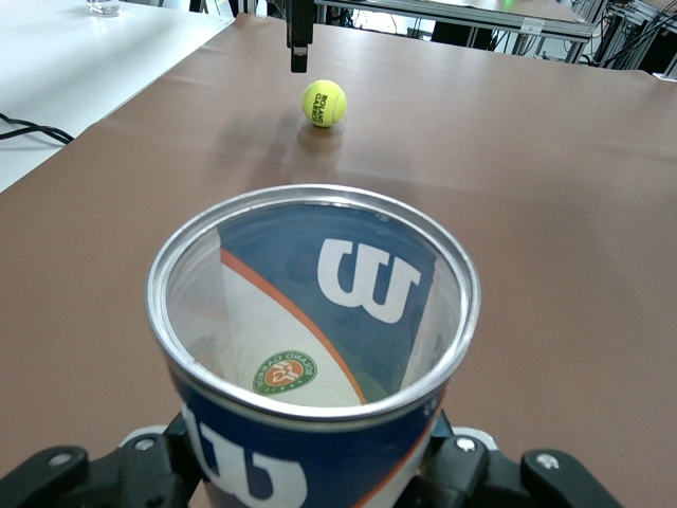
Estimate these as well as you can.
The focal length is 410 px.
Depth ordering question: the point at (x=339, y=492) in front of the point at (x=426, y=43) relative to the camera?
yes

The point at (x=170, y=149) — depth? Use centimetres.
54.3 cm

From where the camera is, is the point at (x=502, y=191) the more distant one compared to the point at (x=388, y=237)?
yes

At what distance from the camera does the point at (x=167, y=466) appear? Use centimetres.
10.1 cm

